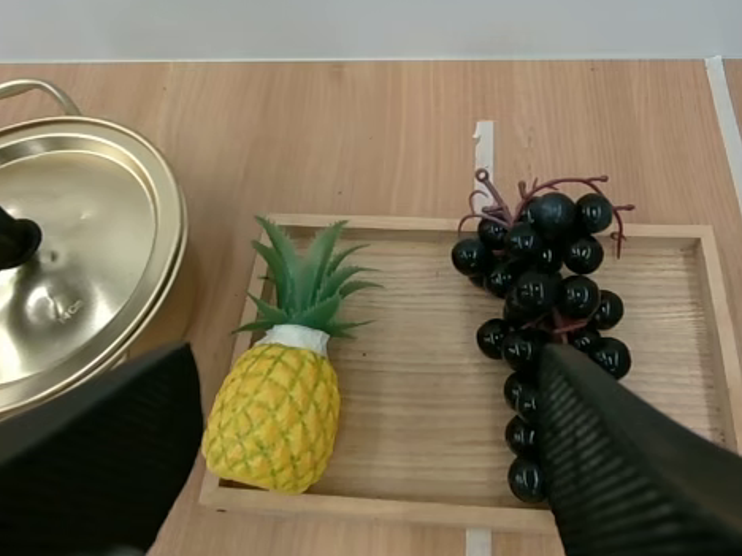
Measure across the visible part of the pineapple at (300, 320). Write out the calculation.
True size: about 12.2 cm
Opposite edges: (258, 487), (323, 230)
Apparent size = sqrt((323 - 258)^2 + (487 - 230)^2) = 265 px
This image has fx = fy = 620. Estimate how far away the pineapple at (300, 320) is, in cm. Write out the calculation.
Depth = focal length * true size / apparent size = 620 * 12.2 / 265 = 28.5 cm
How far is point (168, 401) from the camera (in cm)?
10.6
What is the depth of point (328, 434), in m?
0.283
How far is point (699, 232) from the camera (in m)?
0.343
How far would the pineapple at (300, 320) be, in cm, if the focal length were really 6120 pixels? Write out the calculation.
Depth = focal length * true size / apparent size = 6120 * 12.2 / 265 = 281.8 cm
